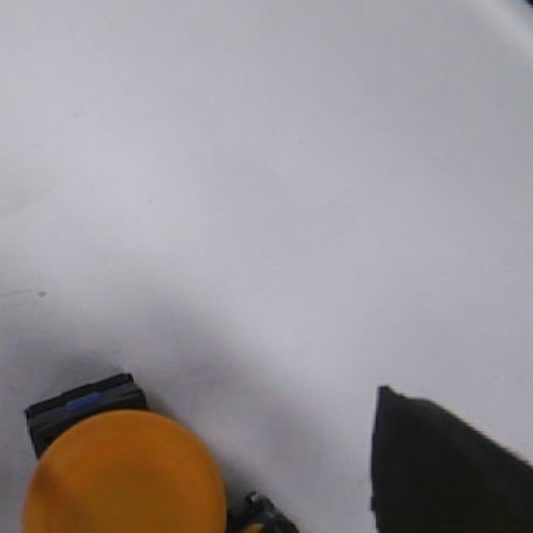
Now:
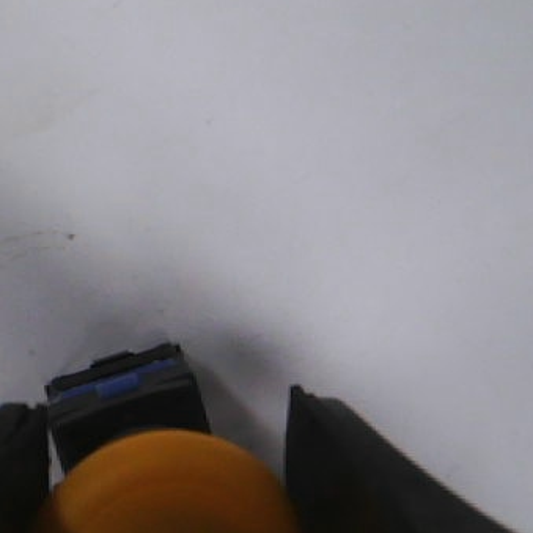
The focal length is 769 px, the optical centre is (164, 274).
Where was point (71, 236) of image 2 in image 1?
[43, 293]
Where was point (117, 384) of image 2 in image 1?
[79, 403]
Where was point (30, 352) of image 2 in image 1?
[11, 389]
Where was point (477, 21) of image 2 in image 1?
[357, 118]
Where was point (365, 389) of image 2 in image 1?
[287, 412]
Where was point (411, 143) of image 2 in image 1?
[312, 213]
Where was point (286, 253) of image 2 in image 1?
[217, 302]
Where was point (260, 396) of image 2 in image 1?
[201, 420]
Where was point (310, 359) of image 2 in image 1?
[241, 388]
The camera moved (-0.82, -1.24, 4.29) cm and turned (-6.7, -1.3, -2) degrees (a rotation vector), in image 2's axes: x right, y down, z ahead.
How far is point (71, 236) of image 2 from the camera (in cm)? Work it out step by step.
Match in image 1: (43, 293)
Lens distortion: small
Corrected for the turn = (43, 293) rotated by (6.7, 1.3, 2) degrees = (61, 199)
Parallax in y = 199 − 236 = -37 px
Pixels from centre = 199 − 274 = -75 px
Depth = (focal length × move down − pixels from centre × move ahead) ÷ parallax = (769 × (-1.24) − (-75) × 4.29) ÷ (-37) = (-953.56 − (-321.75)) ÷ (-37) = -631.81 ÷ (-37) = 17.1 cm
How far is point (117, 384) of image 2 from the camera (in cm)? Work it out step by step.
Match in image 1: (79, 403)
Lens distortion: small
Corrected for the turn = (79, 403) rotated by (6.7, 1.3, 2) degrees = (95, 309)
Parallax in y = 309 − 384 = -75 px
Pixels from centre = 309 − 274 = 35 px
Depth = (focal length × move down − pixels from centre × move ahead) ÷ parallax = (769 × (-1.24) − 35 × 4.29) ÷ (-75) = (-953.56 − 150.15) ÷ (-75) = -1103.71 ÷ (-75) = 14.7 cm
